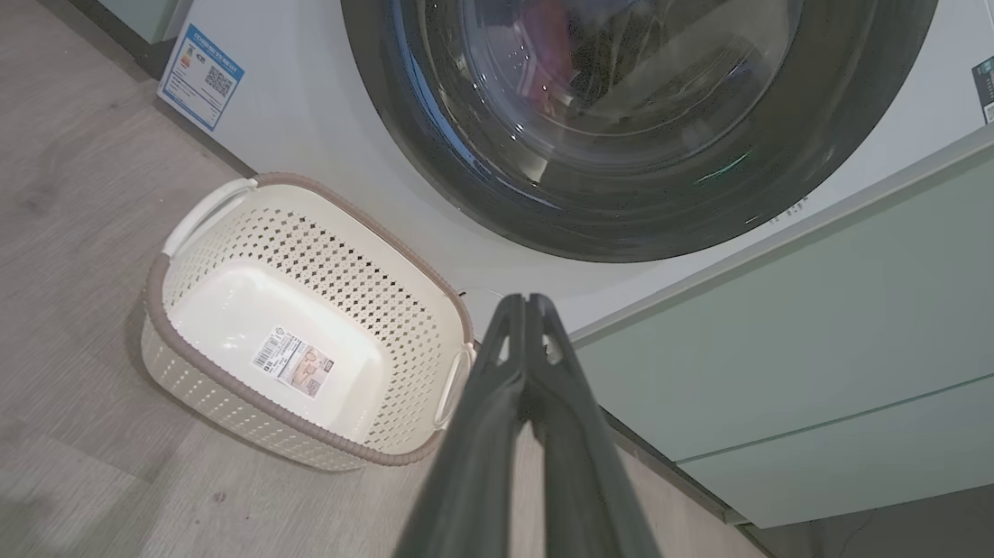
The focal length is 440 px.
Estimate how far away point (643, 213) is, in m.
0.485
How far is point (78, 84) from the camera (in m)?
0.492
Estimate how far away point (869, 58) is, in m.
0.363
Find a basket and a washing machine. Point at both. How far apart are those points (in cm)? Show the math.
Basket: pixel (309, 328), depth ≈ 54.4 cm
Washing machine: pixel (598, 112), depth ≈ 46.9 cm
Offset in the image plane ≈ 42.3 cm
Depth offset = 54.4 − 46.9 = 7.5 cm
Straight-line distance = √(offset in the image plane² + depth offset²) = √(42.3² + 7.5²) = 43.0 cm
